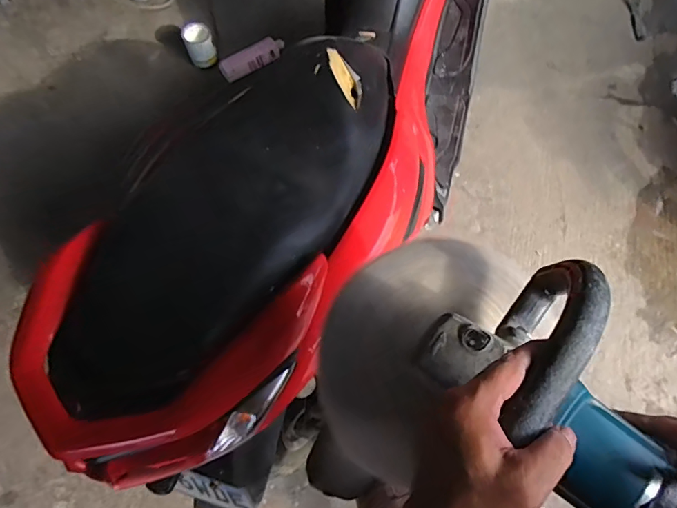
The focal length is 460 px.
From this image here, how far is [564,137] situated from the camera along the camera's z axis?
158.7cm

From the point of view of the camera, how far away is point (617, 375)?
1.303 m

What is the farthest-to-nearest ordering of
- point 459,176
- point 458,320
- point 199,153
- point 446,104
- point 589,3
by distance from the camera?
point 589,3 > point 459,176 > point 446,104 > point 199,153 > point 458,320

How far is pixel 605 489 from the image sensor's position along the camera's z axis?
1.119 ft

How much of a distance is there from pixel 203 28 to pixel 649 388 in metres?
1.881

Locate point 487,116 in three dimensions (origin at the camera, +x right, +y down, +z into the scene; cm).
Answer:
(53.6, -49.3, 160.4)

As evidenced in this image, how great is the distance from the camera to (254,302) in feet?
2.024

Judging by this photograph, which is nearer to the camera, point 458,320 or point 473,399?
point 473,399

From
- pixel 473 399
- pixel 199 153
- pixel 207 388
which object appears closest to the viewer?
pixel 473 399

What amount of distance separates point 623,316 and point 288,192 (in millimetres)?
1206

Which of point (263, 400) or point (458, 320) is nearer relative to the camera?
point (458, 320)

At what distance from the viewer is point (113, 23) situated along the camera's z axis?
5.985 ft

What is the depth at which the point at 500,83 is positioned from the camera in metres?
1.629

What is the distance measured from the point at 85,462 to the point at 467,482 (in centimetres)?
51.0

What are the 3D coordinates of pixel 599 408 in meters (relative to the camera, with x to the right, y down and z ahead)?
(0.211, 0.125, 0.355)

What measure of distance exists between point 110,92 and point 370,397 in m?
1.679

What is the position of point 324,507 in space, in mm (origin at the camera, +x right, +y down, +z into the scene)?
(-34, 677, 1233)

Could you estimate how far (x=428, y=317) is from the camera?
18.33 inches

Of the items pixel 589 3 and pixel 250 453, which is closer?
pixel 250 453

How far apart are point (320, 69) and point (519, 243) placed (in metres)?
0.939

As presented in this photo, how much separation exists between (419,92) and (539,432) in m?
0.990

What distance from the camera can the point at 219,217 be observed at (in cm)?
64.3

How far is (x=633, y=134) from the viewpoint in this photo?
158.6 cm
